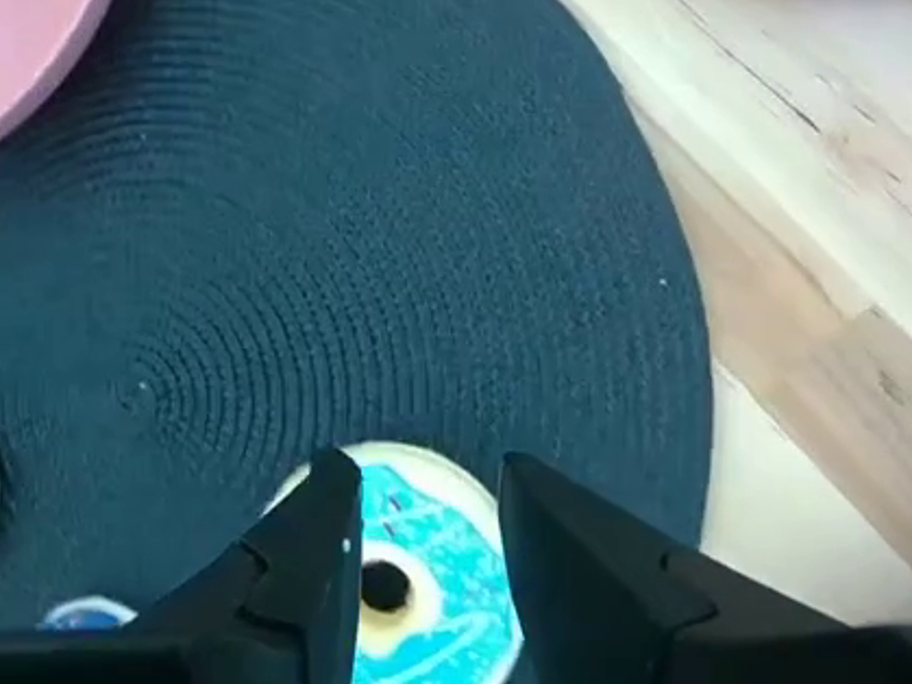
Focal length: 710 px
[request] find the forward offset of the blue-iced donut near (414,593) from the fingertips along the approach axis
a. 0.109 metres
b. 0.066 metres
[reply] b
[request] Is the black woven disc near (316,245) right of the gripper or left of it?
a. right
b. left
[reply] b
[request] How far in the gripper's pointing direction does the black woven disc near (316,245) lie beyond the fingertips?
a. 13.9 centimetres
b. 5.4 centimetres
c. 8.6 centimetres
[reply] a
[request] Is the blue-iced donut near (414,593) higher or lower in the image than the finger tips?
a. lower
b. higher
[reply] a
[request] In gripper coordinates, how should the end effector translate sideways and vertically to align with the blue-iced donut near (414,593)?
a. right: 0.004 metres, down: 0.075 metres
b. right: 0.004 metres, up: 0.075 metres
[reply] a
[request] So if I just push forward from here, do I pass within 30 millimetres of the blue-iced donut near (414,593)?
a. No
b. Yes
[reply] a
